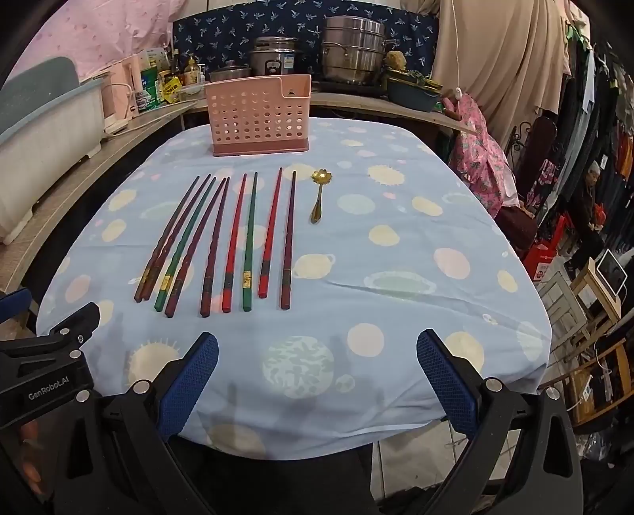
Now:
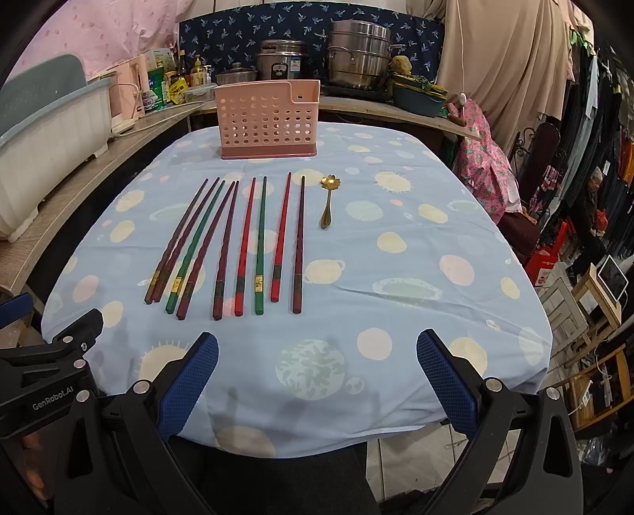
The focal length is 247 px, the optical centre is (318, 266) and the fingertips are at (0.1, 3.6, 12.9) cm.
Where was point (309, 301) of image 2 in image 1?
[298, 297]
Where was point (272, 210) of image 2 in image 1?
[262, 206]
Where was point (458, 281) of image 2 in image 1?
[453, 275]
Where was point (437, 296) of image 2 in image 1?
[432, 290]
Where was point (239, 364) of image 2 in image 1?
[230, 362]
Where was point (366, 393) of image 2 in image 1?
[358, 391]
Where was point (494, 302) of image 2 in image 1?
[491, 296]
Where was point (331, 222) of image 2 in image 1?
[321, 216]
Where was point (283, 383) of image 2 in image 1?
[271, 381]
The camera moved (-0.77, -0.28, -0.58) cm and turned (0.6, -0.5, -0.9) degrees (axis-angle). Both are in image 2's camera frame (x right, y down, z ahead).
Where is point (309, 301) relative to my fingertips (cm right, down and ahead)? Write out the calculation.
In image 1: (298, 297)
Lens distortion: small
Without the rotation = (298, 297) rotated by (-0.6, 0.5, 0.9) degrees = (300, 299)
Disparity in x = 300 - 309 = -9 px, too small to triangulate
Depth by eye ≈ 21.8 cm
Right of the camera = (x - centre x) · depth / focal length = (309 - 318) · 21.8 / 247 = -0.8 cm
Down from the camera = (y - centre y) · depth / focal length = (301 - 266) · 21.8 / 247 = 3.1 cm
Offset = (right, down, depth) - fingertips = (-0.8, 3.1, 21.8) - (0.1, 3.6, 12.9) = (-0.9, -0.5, 8.9) cm
If I closed now, would that point be between the fingertips? no
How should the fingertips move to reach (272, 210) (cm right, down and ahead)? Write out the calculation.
In image 1: (262, 206)
Lens distortion: small
Without the rotation = (262, 206) rotated by (-0.6, 0.5, 0.9) degrees = (265, 208)
Disparity in x = 265 - 272 = -7 px, too small to triangulate
Depth by eye ≈ 30.7 cm
Right of the camera ≈ -5.9 cm
Down from the camera ≈ -7.1 cm
Offset = (right, down, depth) - fingertips = (-5.9, -7.1, 30.7) - (0.1, 3.6, 12.9) = (-6.0, -10.7, 17.8) cm
If I closed now, would that point be between the fingertips? no
